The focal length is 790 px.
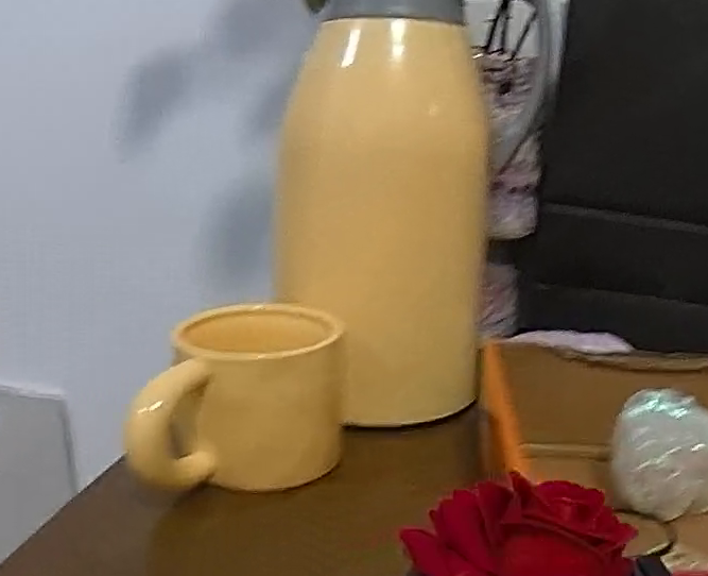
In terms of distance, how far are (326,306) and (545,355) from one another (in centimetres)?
13.4

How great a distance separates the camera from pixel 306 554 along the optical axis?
1.167ft

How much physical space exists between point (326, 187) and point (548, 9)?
175mm

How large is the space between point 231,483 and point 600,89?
0.393 metres

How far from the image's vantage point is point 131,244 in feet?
2.803

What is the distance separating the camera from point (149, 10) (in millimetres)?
792

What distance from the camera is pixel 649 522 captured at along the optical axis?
0.371m

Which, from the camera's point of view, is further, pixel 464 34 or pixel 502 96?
pixel 502 96

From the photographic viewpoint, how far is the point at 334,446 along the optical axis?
1.440ft

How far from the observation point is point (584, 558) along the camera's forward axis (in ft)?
0.418

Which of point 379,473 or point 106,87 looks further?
point 106,87

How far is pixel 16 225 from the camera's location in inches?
35.57

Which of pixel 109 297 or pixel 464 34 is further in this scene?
pixel 109 297

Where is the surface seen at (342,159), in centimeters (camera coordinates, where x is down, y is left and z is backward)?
(-7.5, 0.8, -46.0)

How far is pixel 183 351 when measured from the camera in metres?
0.405

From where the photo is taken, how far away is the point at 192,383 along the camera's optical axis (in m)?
0.387

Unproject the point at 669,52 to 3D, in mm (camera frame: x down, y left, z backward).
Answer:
(-186, -231, -551)

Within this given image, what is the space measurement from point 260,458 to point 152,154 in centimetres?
50.5

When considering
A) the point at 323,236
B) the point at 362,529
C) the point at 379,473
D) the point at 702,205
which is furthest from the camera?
the point at 702,205

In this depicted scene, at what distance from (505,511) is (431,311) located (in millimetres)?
347

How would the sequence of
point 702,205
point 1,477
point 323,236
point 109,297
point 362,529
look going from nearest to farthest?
point 362,529
point 323,236
point 702,205
point 109,297
point 1,477

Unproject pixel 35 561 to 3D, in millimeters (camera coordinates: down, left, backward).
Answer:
(123, 159, -343)

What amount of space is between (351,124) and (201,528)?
0.238 metres
